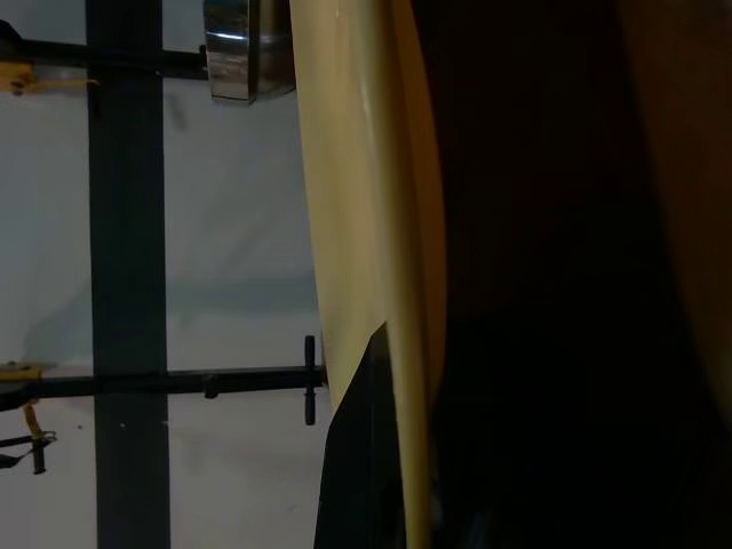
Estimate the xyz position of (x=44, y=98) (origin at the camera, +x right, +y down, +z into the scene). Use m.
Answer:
(-0.650, -0.340, 0.925)

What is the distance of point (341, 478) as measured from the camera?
2.60 inches

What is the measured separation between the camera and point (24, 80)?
0.92 meters

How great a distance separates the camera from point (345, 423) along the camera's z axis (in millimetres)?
72

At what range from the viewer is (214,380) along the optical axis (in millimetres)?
968

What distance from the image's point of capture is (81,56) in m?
0.92

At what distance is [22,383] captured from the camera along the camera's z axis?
90.1 centimetres

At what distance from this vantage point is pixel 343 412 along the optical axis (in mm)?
75

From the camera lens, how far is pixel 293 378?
39.52 inches

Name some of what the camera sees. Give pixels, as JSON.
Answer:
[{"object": "plate", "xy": [366, 228]}]
